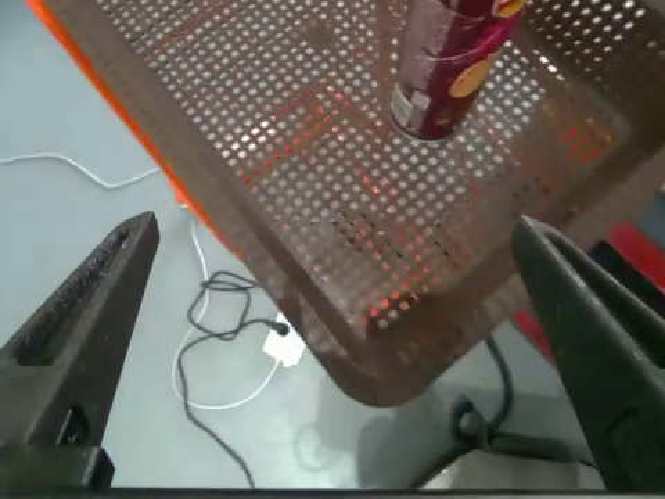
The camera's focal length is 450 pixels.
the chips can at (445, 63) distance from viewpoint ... 28.1 cm
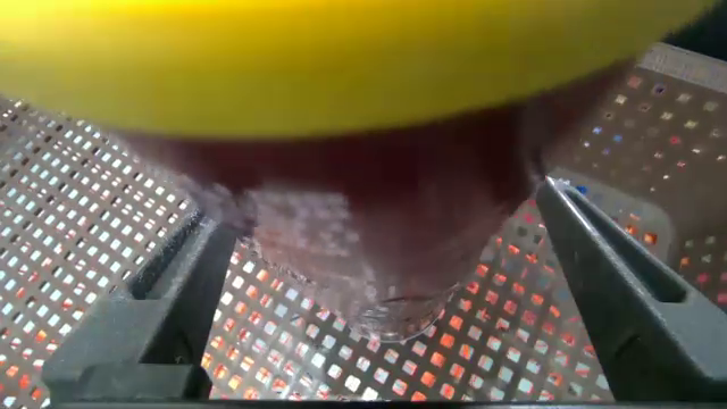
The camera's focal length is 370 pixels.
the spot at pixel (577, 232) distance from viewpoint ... 10.2 cm
